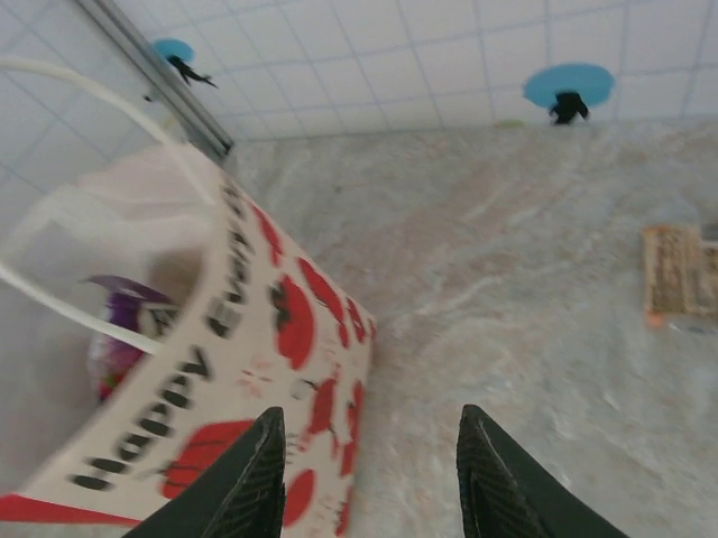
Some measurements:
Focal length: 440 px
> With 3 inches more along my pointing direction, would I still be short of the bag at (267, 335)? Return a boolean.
True
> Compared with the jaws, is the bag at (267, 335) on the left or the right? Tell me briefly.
Pretty sure it's left.
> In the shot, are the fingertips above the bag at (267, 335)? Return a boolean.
False.
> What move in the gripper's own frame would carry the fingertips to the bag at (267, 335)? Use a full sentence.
Move the gripper 2.0 inches left, 2.1 inches down and 4.5 inches forward.
